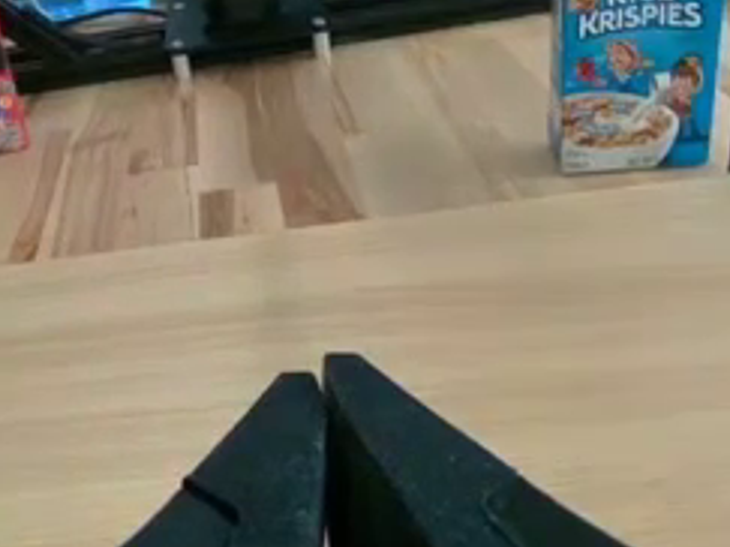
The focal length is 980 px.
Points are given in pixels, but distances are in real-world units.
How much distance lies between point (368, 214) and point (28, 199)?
0.206 m

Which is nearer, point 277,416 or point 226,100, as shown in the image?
point 277,416

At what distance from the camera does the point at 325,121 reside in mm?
621

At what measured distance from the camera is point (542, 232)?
1.275ft

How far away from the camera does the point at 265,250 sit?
394mm

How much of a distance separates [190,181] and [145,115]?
12.1 centimetres

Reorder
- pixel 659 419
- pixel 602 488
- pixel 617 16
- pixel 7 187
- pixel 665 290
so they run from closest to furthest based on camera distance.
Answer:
pixel 602 488 → pixel 659 419 → pixel 665 290 → pixel 617 16 → pixel 7 187

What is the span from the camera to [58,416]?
0.311 meters

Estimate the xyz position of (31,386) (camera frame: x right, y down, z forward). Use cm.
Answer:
(-11.5, 3.9, 32.6)

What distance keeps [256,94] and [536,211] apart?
1.043 feet

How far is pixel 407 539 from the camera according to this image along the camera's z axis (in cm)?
7.2

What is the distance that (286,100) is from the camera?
2.160ft

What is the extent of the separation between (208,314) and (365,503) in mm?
278

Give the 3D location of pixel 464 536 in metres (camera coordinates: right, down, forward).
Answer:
(0.006, 0.018, 0.068)

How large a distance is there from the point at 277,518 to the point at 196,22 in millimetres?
717

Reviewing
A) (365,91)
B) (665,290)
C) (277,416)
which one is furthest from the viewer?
(365,91)

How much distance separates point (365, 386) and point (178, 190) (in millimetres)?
472

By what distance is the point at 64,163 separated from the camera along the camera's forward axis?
60.2cm

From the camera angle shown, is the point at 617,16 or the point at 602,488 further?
the point at 617,16

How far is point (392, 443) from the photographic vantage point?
0.272ft

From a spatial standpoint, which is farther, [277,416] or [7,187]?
[7,187]

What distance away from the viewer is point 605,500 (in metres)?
0.268

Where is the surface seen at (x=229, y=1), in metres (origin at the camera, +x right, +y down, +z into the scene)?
(-0.103, -0.205, 0.723)
